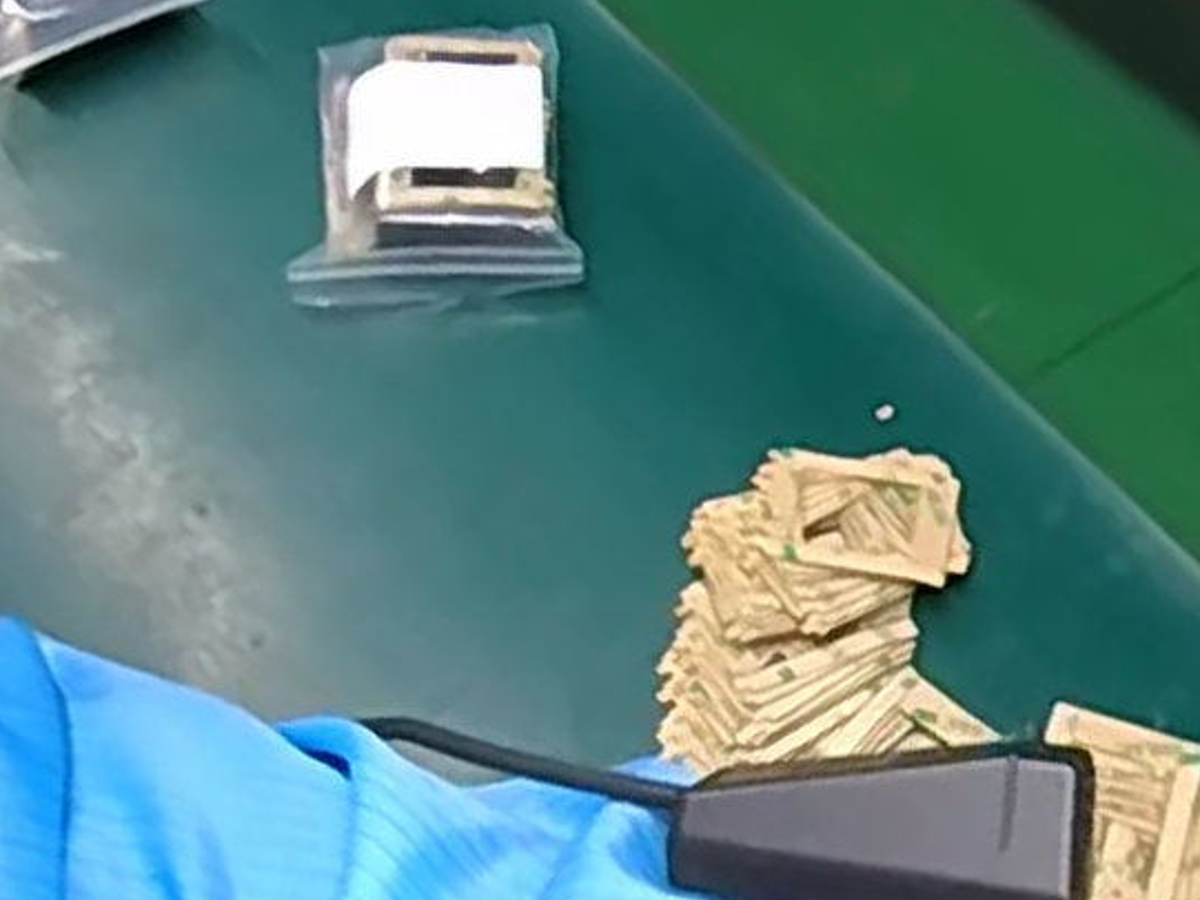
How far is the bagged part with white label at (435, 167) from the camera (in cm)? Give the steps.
Opposite edges: (287, 269), (585, 267)
Physical size ~ 9.7 cm
Apparent size = sqrt((585 - 287)**2 + (269 - 267)**2) = 298 px
Focal length ~ 1610 px
Depth = focal length * physical size / apparent size = 1610 * 9.7 / 298 = 52.4 cm
